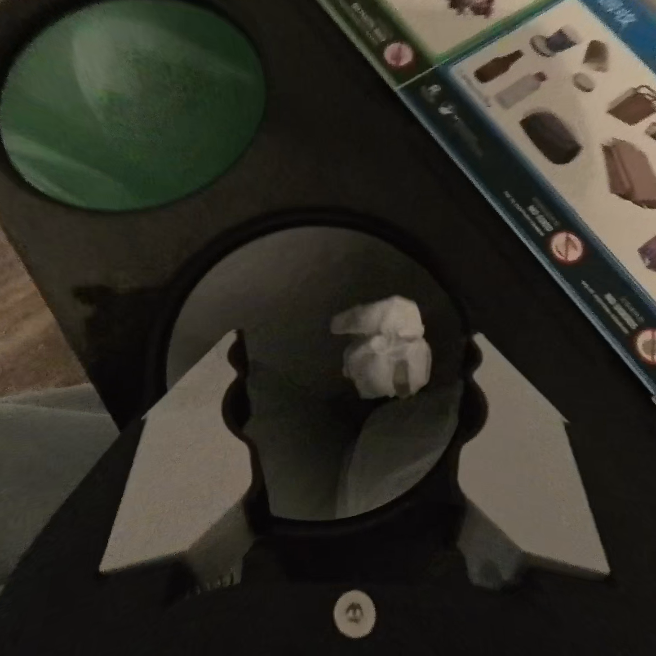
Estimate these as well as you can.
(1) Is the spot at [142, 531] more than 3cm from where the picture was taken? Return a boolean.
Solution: true
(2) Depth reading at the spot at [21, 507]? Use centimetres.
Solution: ~20.6cm
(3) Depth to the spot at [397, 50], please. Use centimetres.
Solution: ~30.4cm
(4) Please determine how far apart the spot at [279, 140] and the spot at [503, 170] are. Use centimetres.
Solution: ~16.9cm
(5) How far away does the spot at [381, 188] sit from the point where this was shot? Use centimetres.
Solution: ~27.8cm
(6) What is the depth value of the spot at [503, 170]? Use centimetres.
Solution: ~27.0cm
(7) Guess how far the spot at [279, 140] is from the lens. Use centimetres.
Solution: ~29.4cm
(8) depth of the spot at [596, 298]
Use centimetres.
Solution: ~23.8cm
